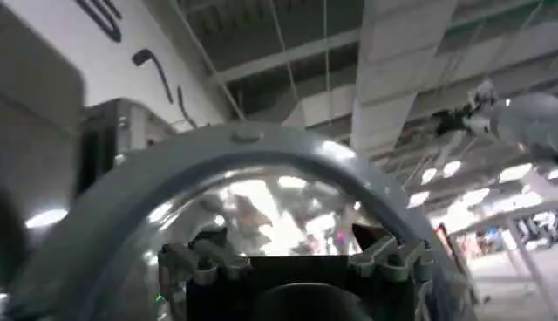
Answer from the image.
Need depth of the spot at (x=437, y=40) from the camera. Use feet.
Answer:
13.3 ft
Which object, the spot at (x=324, y=104) or the spot at (x=373, y=21), has more distance to the camera?
Answer:
the spot at (x=324, y=104)
distance the spot at (x=437, y=40) and the spot at (x=324, y=104)
Use feet.
Answer:
7.6 ft
Is the camera more than 6 ft away from the spot at (x=175, y=71)? Yes or no?
Answer:
yes
Say the depth of the spot at (x=402, y=51). Use feet.
Answer:
13.6 ft
Does the gap between the lens and the spot at (x=87, y=98) exceed 11 ft? Yes or no?
Answer:
no
How far off is the spot at (x=505, y=79) from whoever took this picture in feet?
Answer:
20.6 ft
